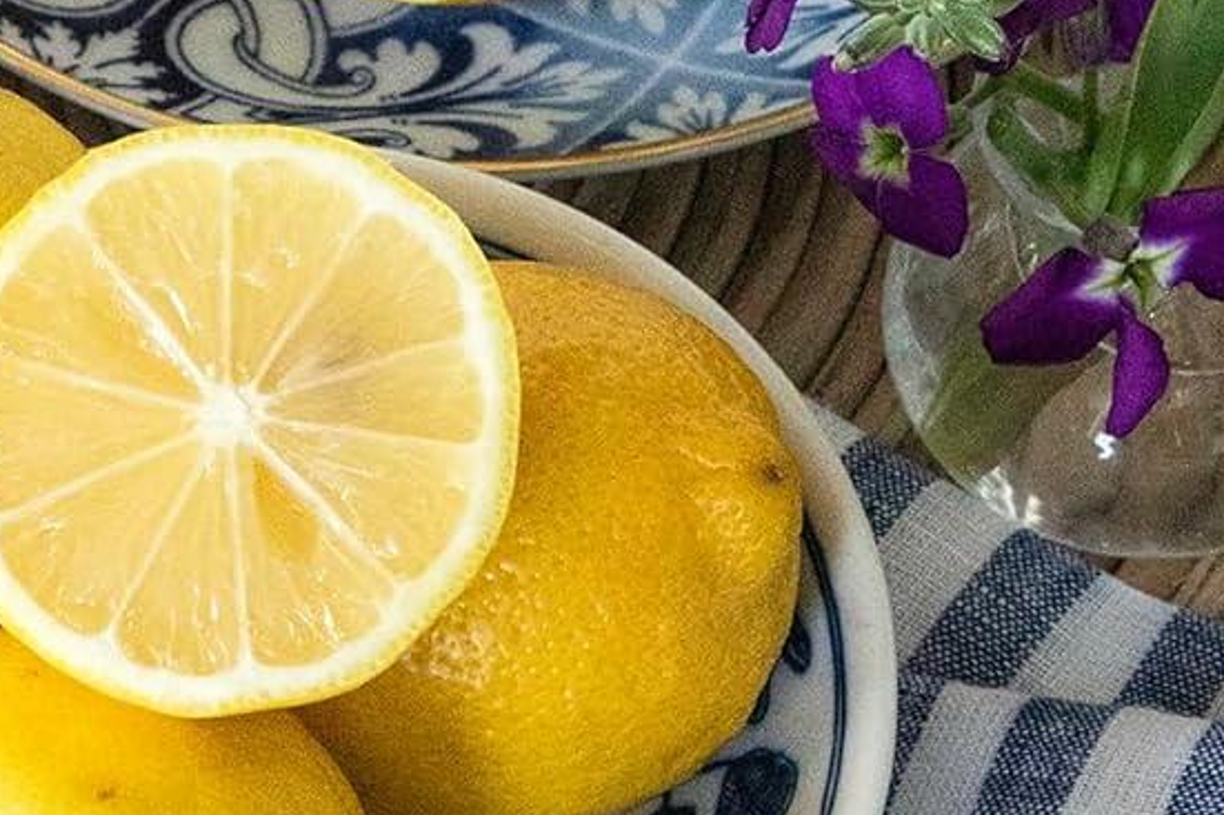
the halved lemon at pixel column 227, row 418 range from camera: 0.53 m
